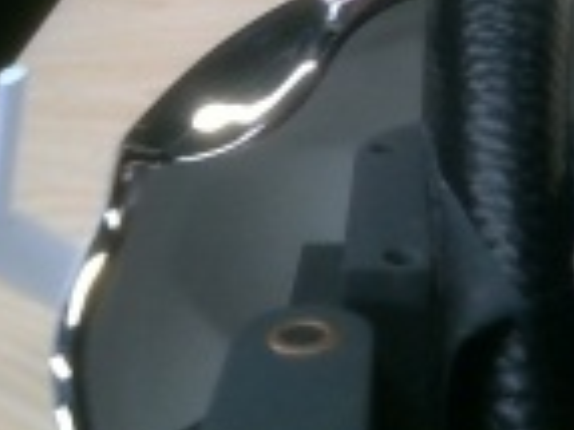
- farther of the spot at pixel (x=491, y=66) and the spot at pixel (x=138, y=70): The spot at pixel (x=138, y=70)
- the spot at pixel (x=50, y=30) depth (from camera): 21.6 in
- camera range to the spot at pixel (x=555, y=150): 3.6 in
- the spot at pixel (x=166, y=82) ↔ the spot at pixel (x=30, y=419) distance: 6.3 in
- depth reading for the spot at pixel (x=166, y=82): 16.5 in
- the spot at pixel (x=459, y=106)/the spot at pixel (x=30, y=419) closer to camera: The spot at pixel (x=459, y=106)
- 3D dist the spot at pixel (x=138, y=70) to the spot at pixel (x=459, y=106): 14.4 in
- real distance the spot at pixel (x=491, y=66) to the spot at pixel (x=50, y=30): 19.3 in
